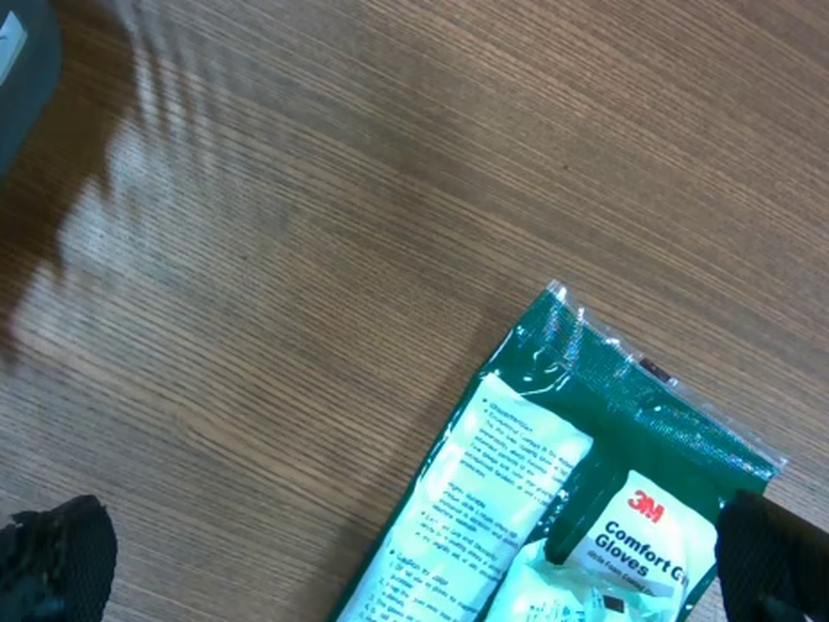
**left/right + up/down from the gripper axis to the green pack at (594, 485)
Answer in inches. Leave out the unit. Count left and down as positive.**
-2.8, 3.5

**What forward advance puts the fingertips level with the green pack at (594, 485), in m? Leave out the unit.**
0.112

